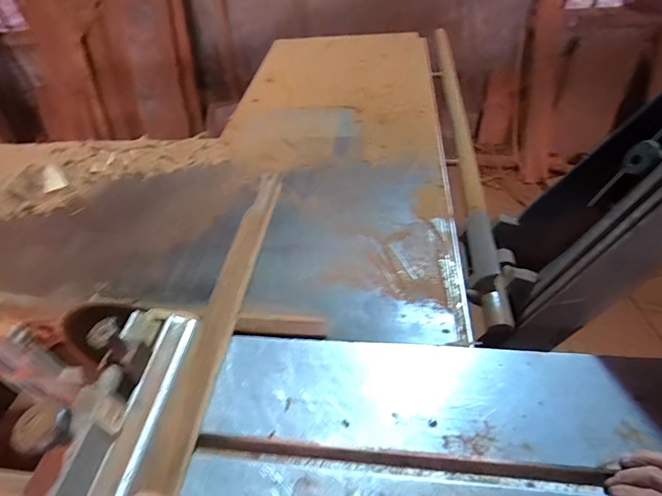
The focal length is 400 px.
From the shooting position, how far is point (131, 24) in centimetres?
189.0

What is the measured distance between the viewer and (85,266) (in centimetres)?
72.6

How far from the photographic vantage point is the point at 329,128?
0.941 metres

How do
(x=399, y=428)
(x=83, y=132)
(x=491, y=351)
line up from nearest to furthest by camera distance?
(x=399, y=428) < (x=491, y=351) < (x=83, y=132)

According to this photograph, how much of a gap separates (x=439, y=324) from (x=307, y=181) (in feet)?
1.332

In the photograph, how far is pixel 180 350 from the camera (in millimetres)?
515

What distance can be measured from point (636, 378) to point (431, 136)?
61.4 centimetres

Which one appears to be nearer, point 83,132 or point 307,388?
point 307,388

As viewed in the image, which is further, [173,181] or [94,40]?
[94,40]

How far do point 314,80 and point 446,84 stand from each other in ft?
1.172

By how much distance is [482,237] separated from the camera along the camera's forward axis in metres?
0.723

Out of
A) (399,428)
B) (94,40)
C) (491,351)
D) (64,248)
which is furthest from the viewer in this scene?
(94,40)

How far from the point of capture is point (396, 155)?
2.859ft

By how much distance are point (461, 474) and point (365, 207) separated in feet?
1.492

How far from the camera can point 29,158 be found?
3.259 ft

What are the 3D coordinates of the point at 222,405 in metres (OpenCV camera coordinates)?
(-0.137, 0.199, 0.504)

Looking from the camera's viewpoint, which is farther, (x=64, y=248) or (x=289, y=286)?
(x=64, y=248)

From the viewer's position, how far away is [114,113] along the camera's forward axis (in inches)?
83.79

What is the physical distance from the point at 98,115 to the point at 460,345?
2.287 metres

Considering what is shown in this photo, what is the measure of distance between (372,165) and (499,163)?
57.76 inches

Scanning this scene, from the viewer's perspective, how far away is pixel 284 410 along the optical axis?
1.644ft

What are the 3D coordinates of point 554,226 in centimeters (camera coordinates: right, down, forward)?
(38.4, -3.6, 68.5)

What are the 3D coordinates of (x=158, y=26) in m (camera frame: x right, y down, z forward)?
(-0.814, -1.048, 1.888)
